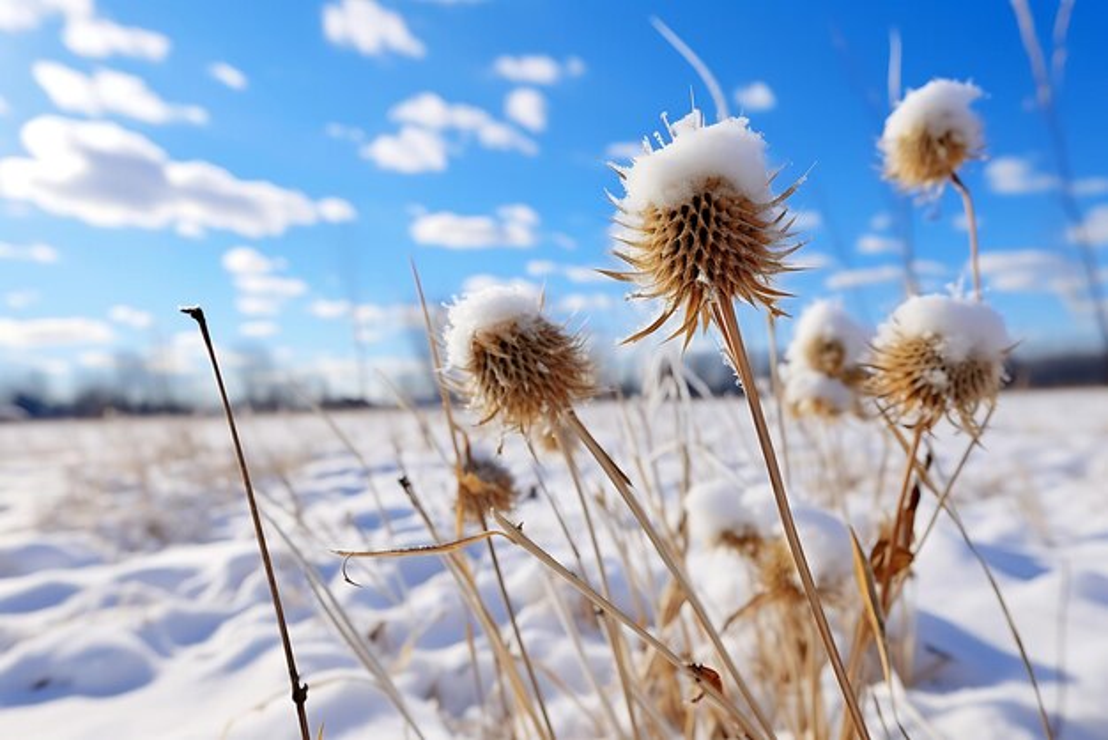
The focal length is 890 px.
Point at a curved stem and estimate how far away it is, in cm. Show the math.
Position in the image: (970, 229)
Endpoints: (956, 172), (979, 300)
Size in pixels = sqrt((979 - 956)^2 + (300 - 172)^2) = 130 px
Real size ≈ 5.5 cm
Distance = focal length * real size / size in pixels = 890 * 5.5 / 130 = 37.7 cm
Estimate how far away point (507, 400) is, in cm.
26.2
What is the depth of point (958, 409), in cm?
28.9
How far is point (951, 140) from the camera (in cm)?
39.3
